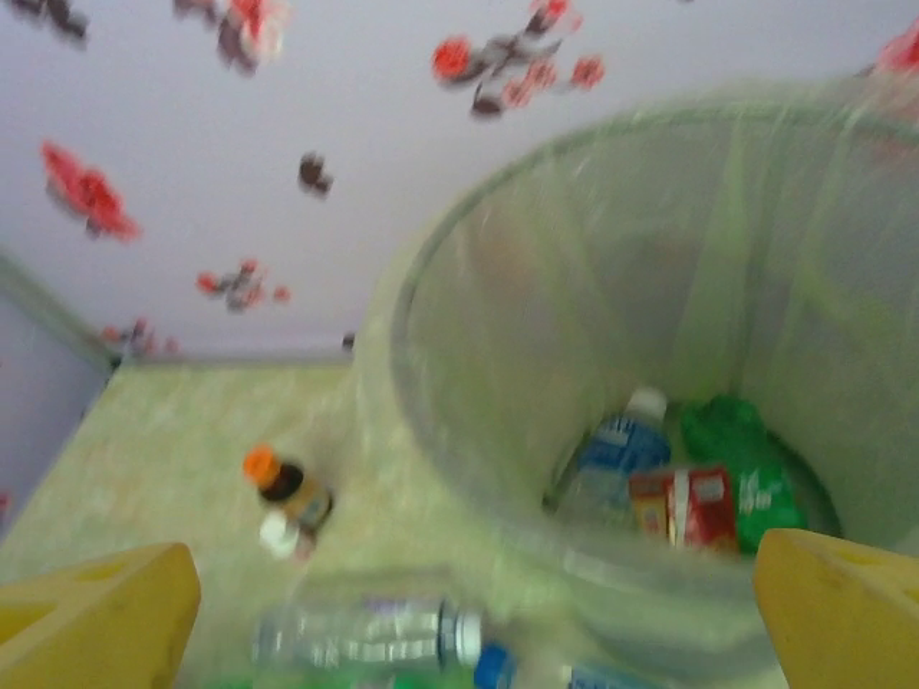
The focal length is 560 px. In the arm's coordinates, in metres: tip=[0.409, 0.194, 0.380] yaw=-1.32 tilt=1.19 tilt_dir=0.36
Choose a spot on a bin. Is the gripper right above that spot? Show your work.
Bin: pixel (431, 302)
Where the gripper would land: below the picture
Error right in the picture ≈ -0.043 m
Error up in the picture ≈ 0.170 m
Picture right, in the arm's axes = (cos(yaw), sin(yaw)) = (cos(-1.32), sin(-1.32)) = (0.248, -0.969)
Picture up, in the arm's axes = (-sin(yaw), cos(yaw)) = (0.969, 0.248)
Move = error right × picture right + error up × picture up = -0.043 × (0.248, -0.969) + 0.170 × (0.969, 0.248) = (0.154, 0.084) m
Goal = tip + move = (0.409, 0.194) + (0.154, 0.084) = (0.563, 0.278) m
Length of the move = √(0.154² + 0.084²) = 0.175 m
Lined up (within 0.02 m)? 0.175 ≥ 0.02, so no
